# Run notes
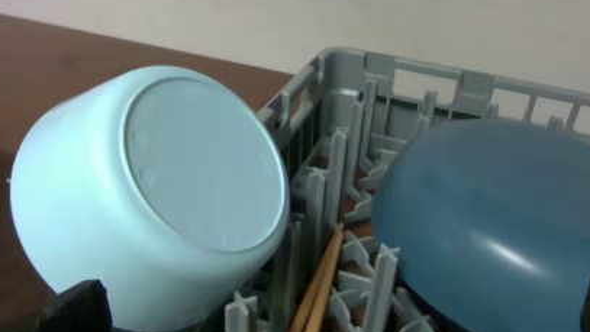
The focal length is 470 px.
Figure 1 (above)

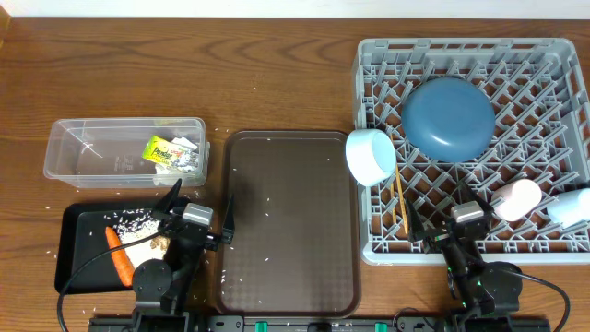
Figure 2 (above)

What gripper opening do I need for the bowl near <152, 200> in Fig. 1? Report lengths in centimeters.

11.1 centimetres

